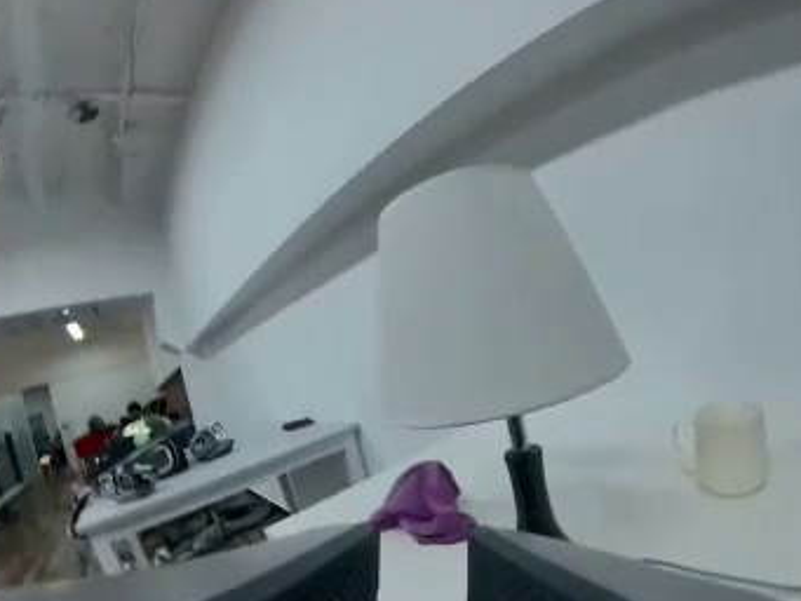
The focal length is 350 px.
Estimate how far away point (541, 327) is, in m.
0.223
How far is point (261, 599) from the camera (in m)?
0.063
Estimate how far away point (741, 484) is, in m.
0.295
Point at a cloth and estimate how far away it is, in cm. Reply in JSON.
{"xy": [419, 498], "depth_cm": 45.1}
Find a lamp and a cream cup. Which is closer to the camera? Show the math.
Lamp: pixel (496, 299), depth ≈ 22.9 cm
Cream cup: pixel (727, 449), depth ≈ 30.3 cm
Comparison: 22.9 < 30.3
Closer: lamp
